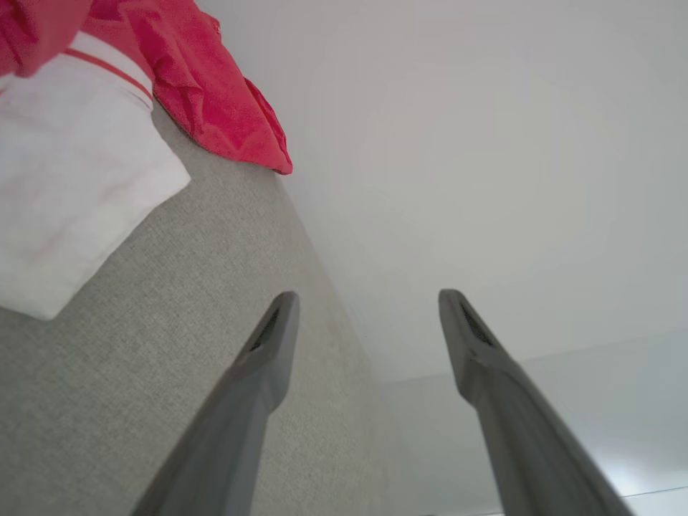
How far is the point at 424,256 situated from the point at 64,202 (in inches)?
21.58

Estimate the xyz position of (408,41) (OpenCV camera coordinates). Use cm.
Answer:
(8.3, -28.0, 43.9)

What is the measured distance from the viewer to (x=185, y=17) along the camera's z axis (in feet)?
0.809

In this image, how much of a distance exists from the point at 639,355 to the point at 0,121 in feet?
3.400

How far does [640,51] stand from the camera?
1.362 ft

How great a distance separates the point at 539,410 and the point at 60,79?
0.767 feet

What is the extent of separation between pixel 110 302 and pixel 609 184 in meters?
0.655

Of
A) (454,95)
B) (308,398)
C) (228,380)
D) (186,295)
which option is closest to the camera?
(228,380)

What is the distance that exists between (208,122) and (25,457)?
0.218 m

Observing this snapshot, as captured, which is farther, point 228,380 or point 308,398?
point 308,398

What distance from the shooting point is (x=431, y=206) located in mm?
577

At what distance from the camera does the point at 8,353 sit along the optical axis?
13.3cm

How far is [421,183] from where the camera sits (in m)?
0.555

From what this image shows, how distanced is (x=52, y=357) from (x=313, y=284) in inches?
10.19

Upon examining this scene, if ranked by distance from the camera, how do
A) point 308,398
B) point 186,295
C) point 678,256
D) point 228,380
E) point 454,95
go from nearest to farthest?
point 228,380, point 186,295, point 308,398, point 454,95, point 678,256

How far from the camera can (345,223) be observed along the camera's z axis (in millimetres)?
608

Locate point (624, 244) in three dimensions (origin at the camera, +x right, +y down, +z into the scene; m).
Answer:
(0.497, -0.023, 0.581)

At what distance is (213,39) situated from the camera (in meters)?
0.270

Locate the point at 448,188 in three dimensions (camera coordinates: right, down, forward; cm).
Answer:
(16.9, -11.1, 55.5)

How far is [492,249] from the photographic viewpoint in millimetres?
617

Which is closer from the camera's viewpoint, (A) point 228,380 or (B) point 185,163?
(A) point 228,380

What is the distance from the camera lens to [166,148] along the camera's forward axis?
214 mm

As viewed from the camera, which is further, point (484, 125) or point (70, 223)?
point (484, 125)
